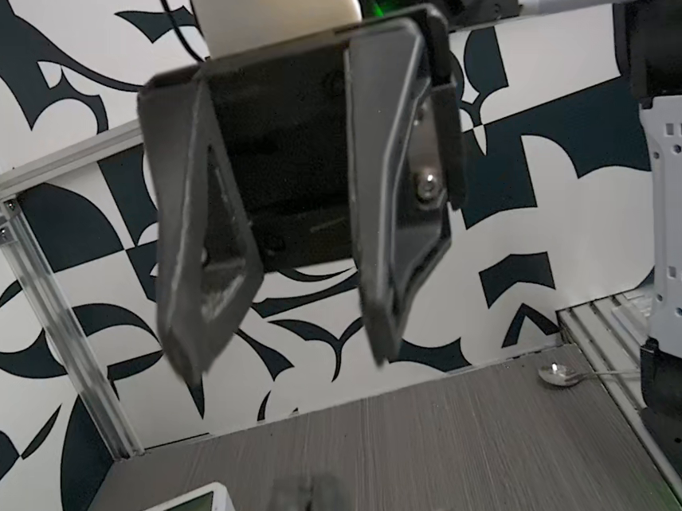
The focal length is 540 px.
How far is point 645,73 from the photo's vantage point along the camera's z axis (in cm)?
39.2

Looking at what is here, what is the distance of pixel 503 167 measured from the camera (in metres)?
0.736

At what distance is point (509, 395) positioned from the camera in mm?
707

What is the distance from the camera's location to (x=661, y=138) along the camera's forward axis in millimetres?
412

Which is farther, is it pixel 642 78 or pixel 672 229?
pixel 672 229

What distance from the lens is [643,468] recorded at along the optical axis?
56.3 cm

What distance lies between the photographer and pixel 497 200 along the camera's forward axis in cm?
75.4

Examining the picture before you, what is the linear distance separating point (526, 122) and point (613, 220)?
18.0 centimetres

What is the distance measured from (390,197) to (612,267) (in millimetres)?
762

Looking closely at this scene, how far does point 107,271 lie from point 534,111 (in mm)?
656

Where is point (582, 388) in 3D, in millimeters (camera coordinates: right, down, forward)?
(286, 145, 677)

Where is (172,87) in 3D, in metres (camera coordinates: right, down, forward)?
(-0.053, -0.050, 0.162)

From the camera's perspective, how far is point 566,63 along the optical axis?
68.4 cm

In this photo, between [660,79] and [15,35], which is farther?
[15,35]

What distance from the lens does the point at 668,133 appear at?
0.406 metres

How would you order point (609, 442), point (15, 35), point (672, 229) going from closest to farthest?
point (672, 229)
point (609, 442)
point (15, 35)

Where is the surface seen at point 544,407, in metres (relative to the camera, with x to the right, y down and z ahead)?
(0.239, 0.165, 0.670)

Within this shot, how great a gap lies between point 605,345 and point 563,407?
4.53 inches

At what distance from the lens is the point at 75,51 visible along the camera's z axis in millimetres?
688

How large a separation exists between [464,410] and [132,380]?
1.742 feet

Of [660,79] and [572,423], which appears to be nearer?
[660,79]

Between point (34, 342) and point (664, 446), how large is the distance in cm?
81.6

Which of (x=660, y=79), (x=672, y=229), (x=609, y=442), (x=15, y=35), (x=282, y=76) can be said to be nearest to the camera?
(x=282, y=76)
